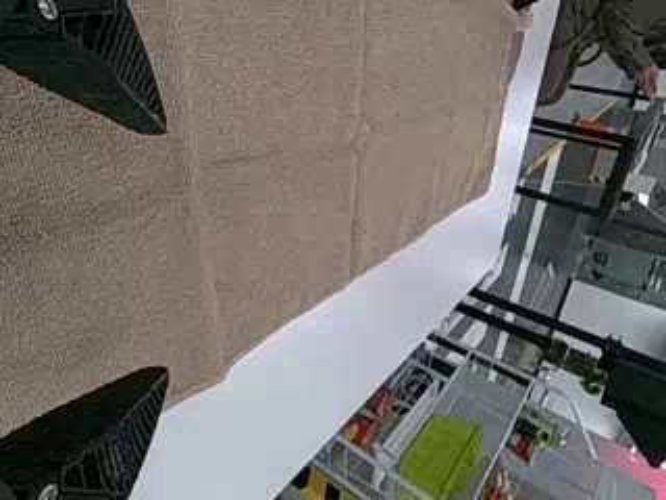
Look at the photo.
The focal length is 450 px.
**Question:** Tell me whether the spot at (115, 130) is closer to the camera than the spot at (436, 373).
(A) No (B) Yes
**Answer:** (B) Yes

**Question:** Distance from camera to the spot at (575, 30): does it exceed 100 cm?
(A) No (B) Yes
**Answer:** (B) Yes

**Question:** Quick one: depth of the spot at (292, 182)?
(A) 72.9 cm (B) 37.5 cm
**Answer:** (B) 37.5 cm

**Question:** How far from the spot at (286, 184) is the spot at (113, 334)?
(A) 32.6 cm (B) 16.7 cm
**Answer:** (B) 16.7 cm

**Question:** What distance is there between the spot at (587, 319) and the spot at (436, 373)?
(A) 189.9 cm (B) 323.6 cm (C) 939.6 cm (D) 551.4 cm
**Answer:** (C) 939.6 cm

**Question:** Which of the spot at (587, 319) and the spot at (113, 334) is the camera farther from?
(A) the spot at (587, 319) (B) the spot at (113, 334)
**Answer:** (A) the spot at (587, 319)

